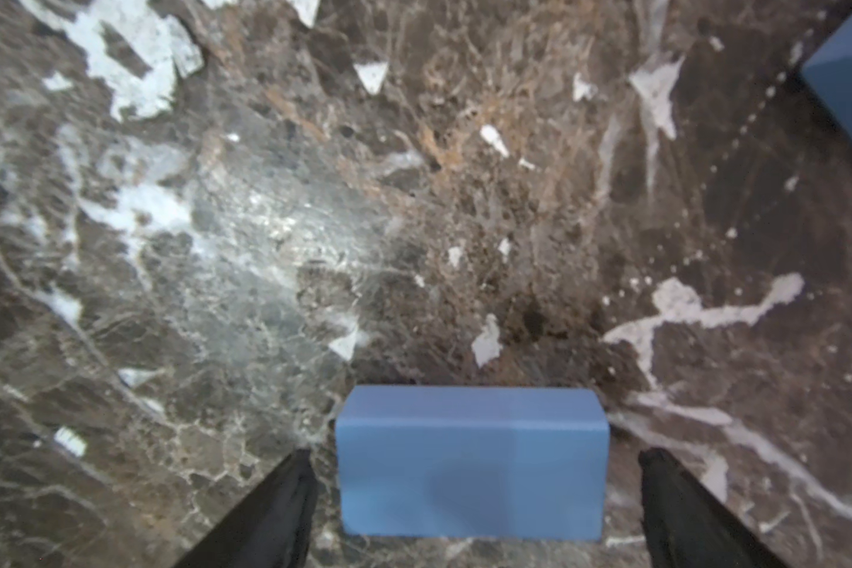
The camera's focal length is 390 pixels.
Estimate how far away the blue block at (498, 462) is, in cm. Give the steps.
True size ≈ 6.0 cm
Opposite edges: (338, 458), (606, 465)
Size in the image = √((606 − 338)² + (465 − 458)²) = 268 px
Distance from the camera = focal length × true size ÷ size in the image = 390 × 6.0 ÷ 268 = 8.7 cm
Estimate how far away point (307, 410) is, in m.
0.103
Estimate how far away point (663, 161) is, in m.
0.088
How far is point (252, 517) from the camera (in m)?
0.072
